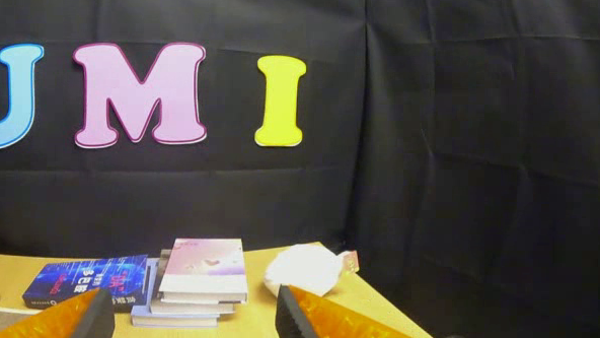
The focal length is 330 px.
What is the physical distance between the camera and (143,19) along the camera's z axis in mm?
778

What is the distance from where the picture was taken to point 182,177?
0.901 metres

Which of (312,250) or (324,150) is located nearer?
(312,250)

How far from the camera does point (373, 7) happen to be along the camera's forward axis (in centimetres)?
118.3

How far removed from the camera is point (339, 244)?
1219mm

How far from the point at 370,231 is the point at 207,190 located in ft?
2.070

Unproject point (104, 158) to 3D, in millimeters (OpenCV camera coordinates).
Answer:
(-521, -30, 784)

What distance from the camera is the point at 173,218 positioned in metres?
0.903

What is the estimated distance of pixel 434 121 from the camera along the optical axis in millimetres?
1041

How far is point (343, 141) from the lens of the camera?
45.70 inches

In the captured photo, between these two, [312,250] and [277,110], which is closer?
[312,250]

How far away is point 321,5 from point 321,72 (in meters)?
0.296

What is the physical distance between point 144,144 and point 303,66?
1.916ft

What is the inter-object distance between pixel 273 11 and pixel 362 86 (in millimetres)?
439

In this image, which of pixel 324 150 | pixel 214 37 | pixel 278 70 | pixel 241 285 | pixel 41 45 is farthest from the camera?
pixel 324 150

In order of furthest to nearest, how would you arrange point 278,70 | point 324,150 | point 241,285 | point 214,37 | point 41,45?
1. point 324,150
2. point 278,70
3. point 214,37
4. point 41,45
5. point 241,285

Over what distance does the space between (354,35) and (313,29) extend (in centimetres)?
18.6

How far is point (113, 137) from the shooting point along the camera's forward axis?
78.4cm

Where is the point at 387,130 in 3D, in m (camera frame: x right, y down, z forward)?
(0.324, -0.153, 1.177)

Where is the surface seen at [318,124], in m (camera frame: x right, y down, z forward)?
(0.067, -0.168, 1.104)

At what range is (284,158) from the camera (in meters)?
1.054

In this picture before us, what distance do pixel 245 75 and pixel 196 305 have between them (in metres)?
0.739
